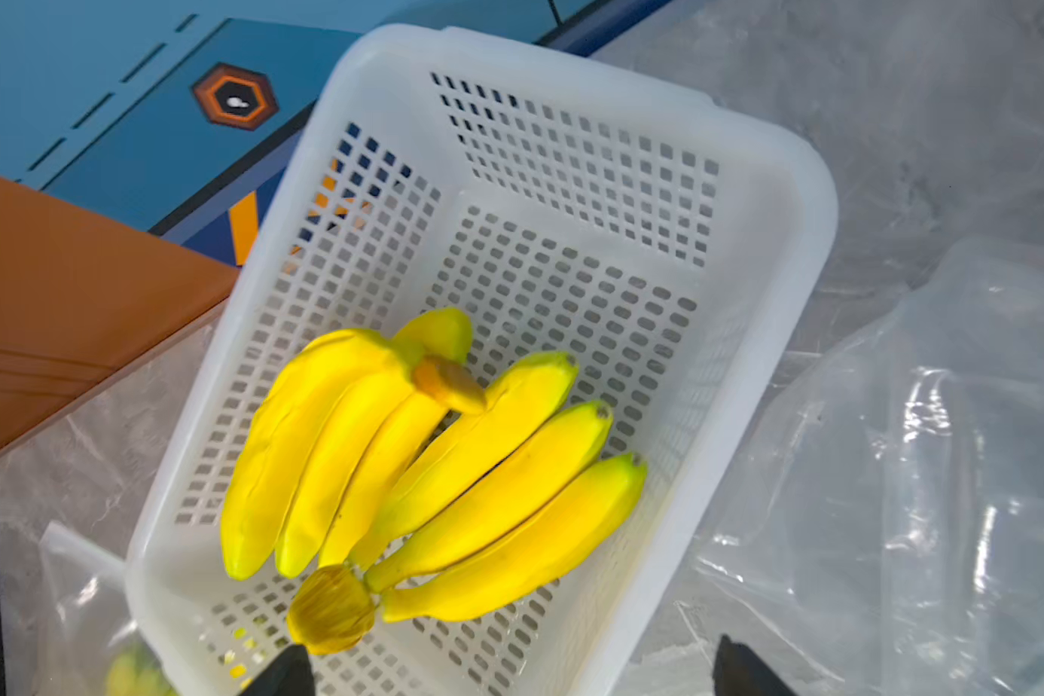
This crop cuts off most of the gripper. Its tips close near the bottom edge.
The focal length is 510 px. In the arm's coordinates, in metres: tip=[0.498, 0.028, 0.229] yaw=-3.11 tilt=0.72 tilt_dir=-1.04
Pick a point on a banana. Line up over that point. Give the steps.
Banana: at (543, 465)
Going straight down, the gripper lands at: (627, 569)
Gap right in the image ≈ -0.048 m
Gap up in the image ≈ 0.037 m
Image right, in the arm's axes = (cos(yaw), sin(yaw)) = (cos(-3.11), sin(-3.11)) = (-1.000, -0.032)
Image up, in the arm's axes = (-sin(yaw), cos(yaw)) = (0.032, -1.000)
Move = gap right * image right + gap up * image up = -0.048 * (-1.000, -0.032) + 0.037 * (0.032, -1.000) = (0.049, -0.035) m
Goal = tip + move = (0.498, 0.028) + (0.049, -0.035) = (0.547, -0.007) m
Distance to move = sqrt(0.049^2 + (-0.035)^2) = 0.060 m
Lined up before moving (within 0.02 m)? 0.060 >= 0.02, so no
